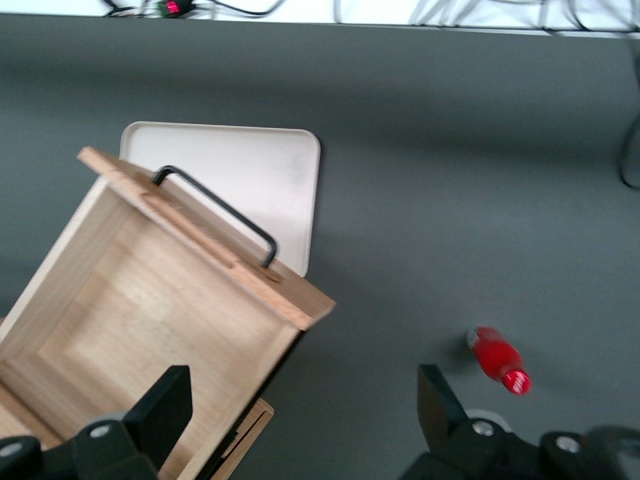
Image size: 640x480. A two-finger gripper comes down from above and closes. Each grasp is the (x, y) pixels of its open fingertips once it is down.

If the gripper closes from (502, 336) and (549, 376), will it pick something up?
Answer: No

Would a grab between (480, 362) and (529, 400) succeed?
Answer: Yes

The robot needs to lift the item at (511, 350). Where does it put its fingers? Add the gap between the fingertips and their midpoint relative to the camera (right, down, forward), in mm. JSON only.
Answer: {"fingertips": [[487, 388], [523, 350]], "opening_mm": 63, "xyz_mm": [218, 157, 463]}

